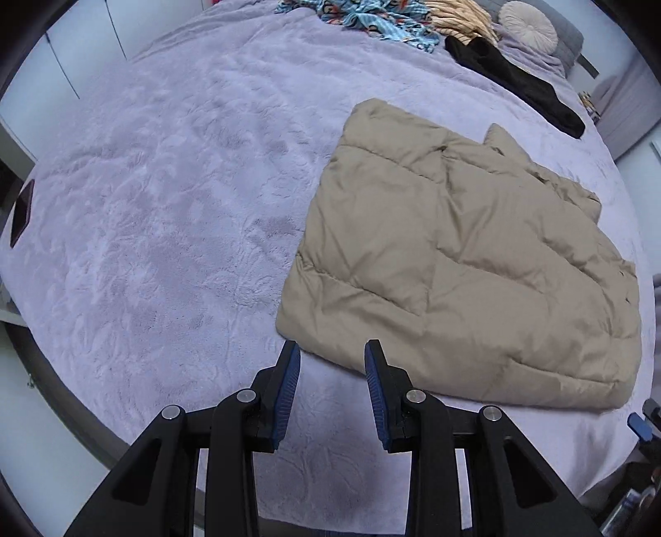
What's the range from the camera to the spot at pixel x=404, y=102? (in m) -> Depth: 0.317 m.
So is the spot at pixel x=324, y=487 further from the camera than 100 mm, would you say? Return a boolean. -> True
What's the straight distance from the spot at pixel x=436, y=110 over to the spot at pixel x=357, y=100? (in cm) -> roughly 13.5 cm
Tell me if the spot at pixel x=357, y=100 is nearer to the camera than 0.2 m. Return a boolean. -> False
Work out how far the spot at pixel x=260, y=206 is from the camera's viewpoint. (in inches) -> The camera is 9.2 in from the spot at pixel x=260, y=206.
